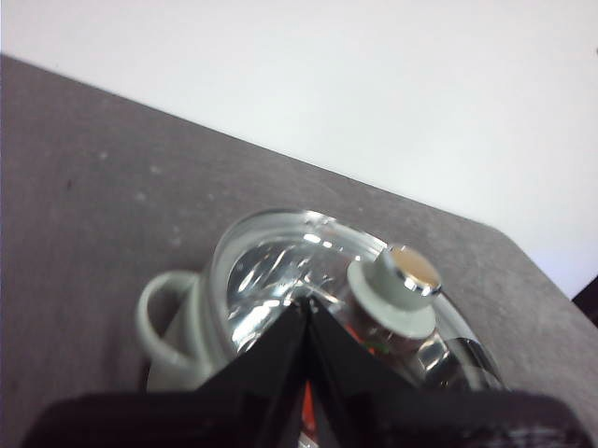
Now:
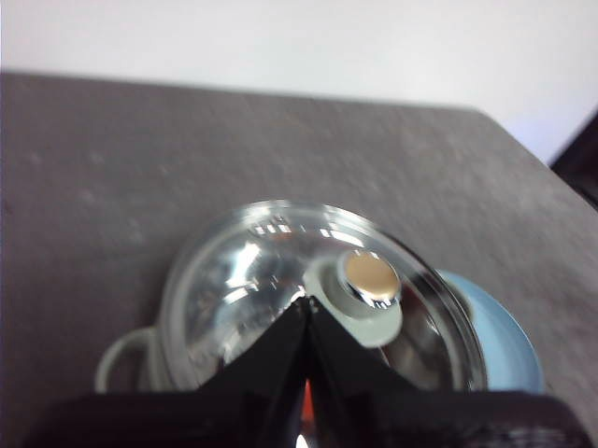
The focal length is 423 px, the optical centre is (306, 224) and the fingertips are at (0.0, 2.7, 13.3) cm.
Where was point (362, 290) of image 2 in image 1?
[407, 273]
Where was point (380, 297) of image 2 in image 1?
[423, 284]
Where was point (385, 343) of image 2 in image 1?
[416, 336]
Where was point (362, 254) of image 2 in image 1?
[407, 250]
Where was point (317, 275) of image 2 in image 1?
[360, 268]
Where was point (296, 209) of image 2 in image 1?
[338, 229]
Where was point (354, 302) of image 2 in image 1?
[397, 284]
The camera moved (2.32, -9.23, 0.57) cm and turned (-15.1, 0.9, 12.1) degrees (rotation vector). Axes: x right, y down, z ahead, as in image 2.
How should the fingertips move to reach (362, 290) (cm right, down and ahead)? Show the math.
Match in image 1: (407, 273)
Lens distortion: small
Corrected for the turn = (407, 273) rotated by (15.1, -0.9, -12.1) degrees = (397, 140)
Shift in y = 140 - 290 = -150 px
Pixels from centre = 140 - 224 = -84 px
Depth = (focal length * move down - pixels from centre * move ahead) / shift = (423 * (-9.23) - (-84) * 0.57) / (-150) = (-3904.29 - (-47.88)) / (-150) = -3856.41 / (-150) = 25.7 cm
Right of the camera = (x - centre x) * depth / focal length = (362 - 306) * 25.7 / 423 = 3.4 cm
Down from the camera = (y - centre y) * depth / focal length = (290 - 224) * 25.7 / 423 = 4.0 cm
From the fingertips = (right, down, depth) - fingertips = (3.4, 4.0, 25.7) - (0.0, 2.7, 13.3) = (3.4, 1.3, 12.4) cm
Between the fingers? no
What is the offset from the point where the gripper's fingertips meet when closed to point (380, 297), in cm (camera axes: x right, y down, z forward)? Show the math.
Match in image 1: (423, 284)
Lens distortion: small
Corrected for the turn = (423, 284) rotated by (15.1, -0.9, -12.1) degrees = (415, 147)
Shift in y = 147 - 297 = -150 px
Pixels from centre = 147 - 224 = -77 px
Depth = (focal length * move down - pixels from centre * move ahead) / shift = (423 * (-9.23) - (-77) * 0.57) / (-150) = (-3904.29 - (-43.89)) / (-150) = -3860.4 / (-150) = 25.7 cm
Right of the camera = (x - centre x) * depth / focal length = (380 - 306) * 25.7 / 423 = 4.5 cm
Down from the camera = (y - centre y) * depth / focal length = (297 - 224) * 25.7 / 423 = 4.4 cm
From the fingertips = (right, down, depth) - fingertips = (4.5, 4.4, 25.7) - (0.0, 2.7, 13.3) = (4.5, 1.7, 12.4) cm
Between the fingers? no
